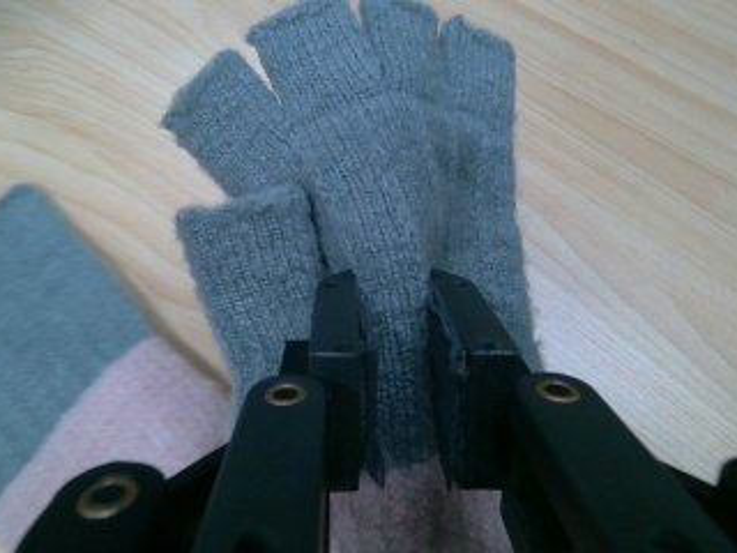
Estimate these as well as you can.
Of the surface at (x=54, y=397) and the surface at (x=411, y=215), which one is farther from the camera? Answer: surface at (x=54, y=397)
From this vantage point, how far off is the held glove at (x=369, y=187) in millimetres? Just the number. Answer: 109
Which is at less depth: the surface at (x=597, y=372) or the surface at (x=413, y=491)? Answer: surface at (x=413, y=491)
